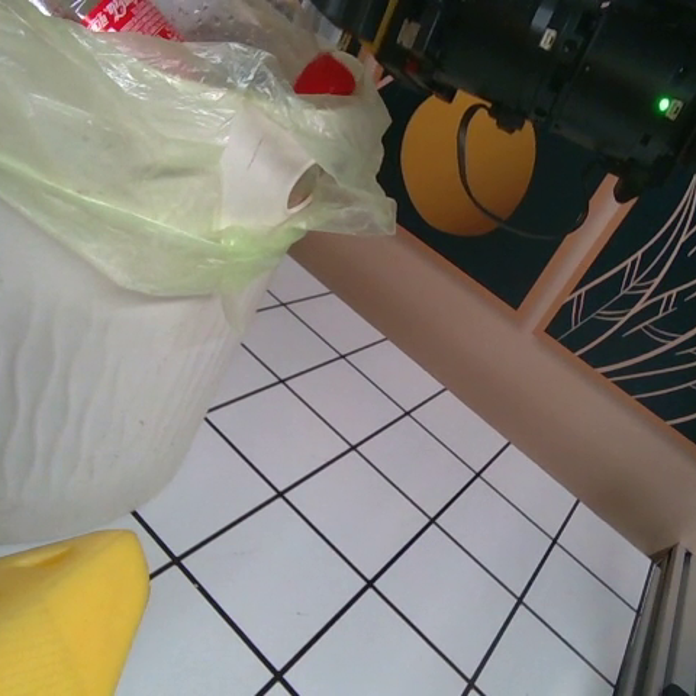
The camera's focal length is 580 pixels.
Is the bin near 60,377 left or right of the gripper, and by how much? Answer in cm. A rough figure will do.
left by 17 centimetres
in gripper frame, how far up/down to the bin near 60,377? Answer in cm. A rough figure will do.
down by 6 centimetres
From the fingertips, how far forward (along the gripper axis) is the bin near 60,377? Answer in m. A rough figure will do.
0.16 metres
